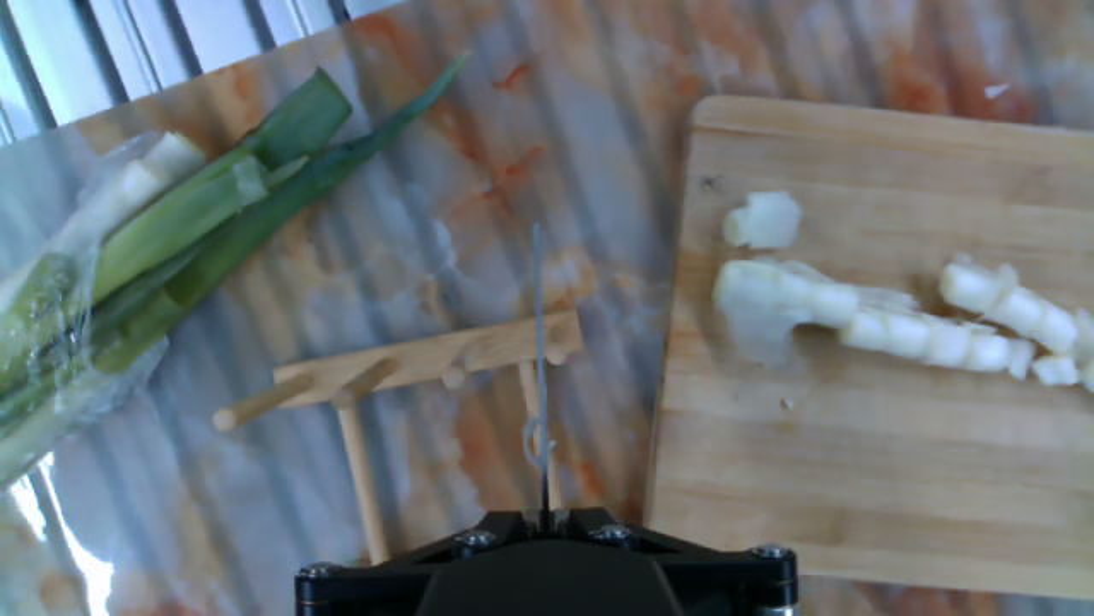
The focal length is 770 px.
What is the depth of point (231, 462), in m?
0.411
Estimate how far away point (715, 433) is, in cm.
39.3
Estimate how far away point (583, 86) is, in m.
0.394
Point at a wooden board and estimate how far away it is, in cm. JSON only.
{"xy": [876, 461], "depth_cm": 39.5}
